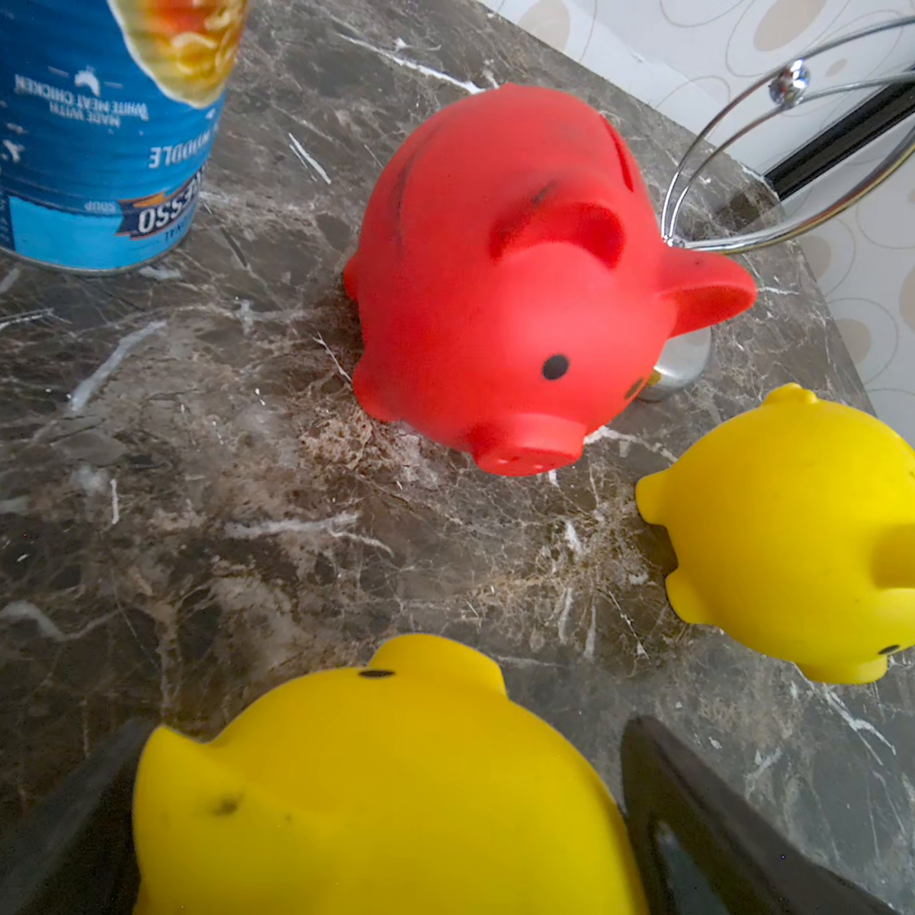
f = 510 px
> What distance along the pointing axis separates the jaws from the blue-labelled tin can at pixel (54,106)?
7.3 cm
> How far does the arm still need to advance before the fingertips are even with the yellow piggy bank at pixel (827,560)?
10.0 cm
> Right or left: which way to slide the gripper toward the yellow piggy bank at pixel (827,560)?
right
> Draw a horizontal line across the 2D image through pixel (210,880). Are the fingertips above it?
yes
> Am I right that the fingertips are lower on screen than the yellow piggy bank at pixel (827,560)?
yes
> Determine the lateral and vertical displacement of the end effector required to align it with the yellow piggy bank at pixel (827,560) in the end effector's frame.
17.4 cm to the right / 3.7 cm down
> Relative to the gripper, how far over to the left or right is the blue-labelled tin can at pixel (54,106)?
7.4 cm to the left
